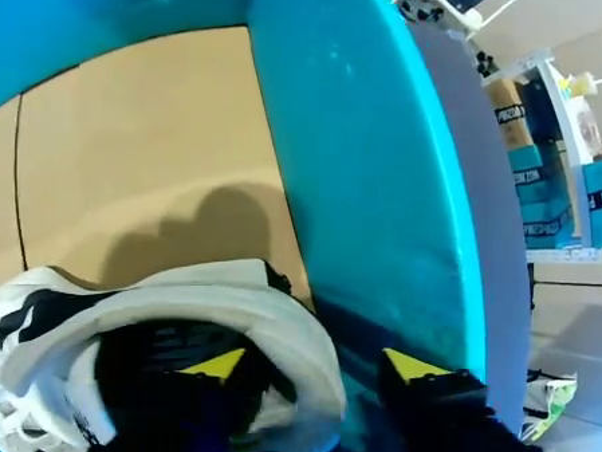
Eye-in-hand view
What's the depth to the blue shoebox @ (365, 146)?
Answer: Approx. 0.100 m
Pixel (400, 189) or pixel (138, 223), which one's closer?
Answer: Pixel (400, 189)
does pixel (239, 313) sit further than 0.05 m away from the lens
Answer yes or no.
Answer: Yes
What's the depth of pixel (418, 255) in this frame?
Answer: Approx. 0.087 m
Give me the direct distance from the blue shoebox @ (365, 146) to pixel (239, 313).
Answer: Approx. 0.073 m
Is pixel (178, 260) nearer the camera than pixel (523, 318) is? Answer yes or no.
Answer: Yes
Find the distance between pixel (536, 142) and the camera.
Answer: Approx. 0.783 m
